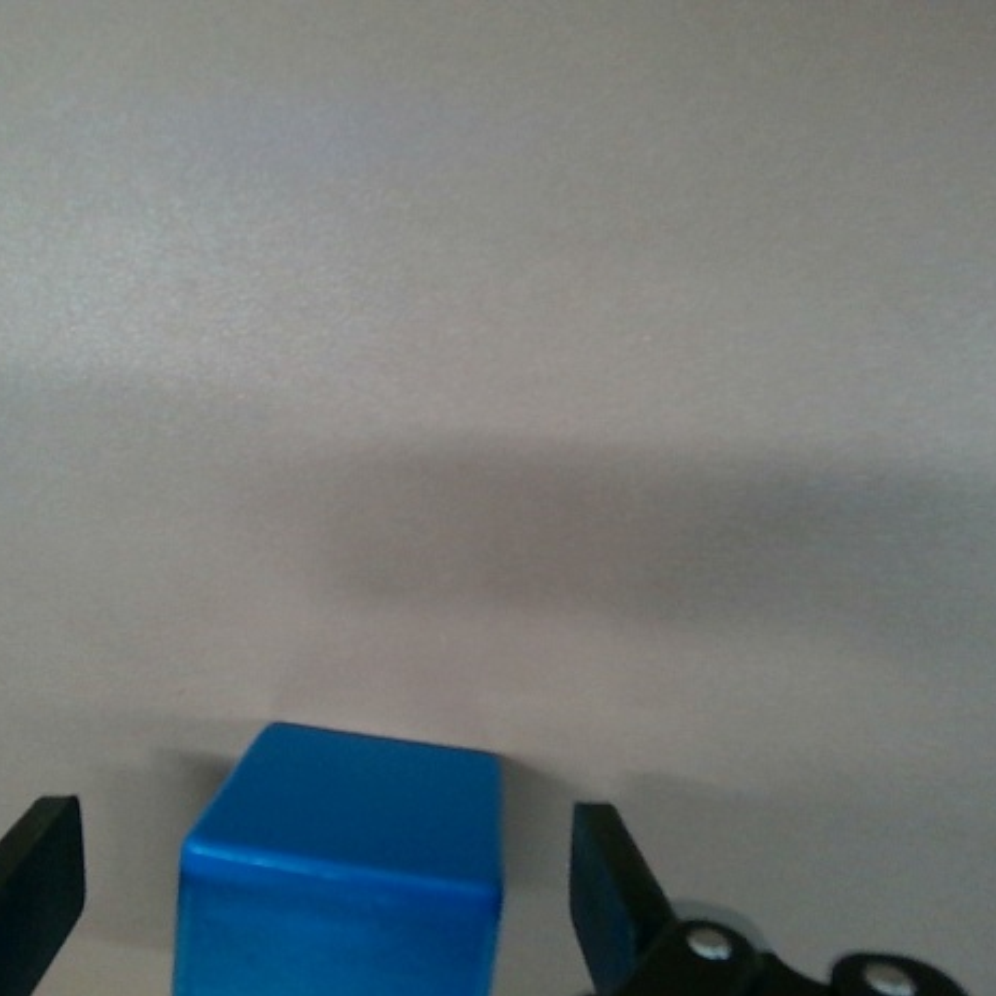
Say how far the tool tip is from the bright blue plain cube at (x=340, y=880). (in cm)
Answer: 3.9 cm
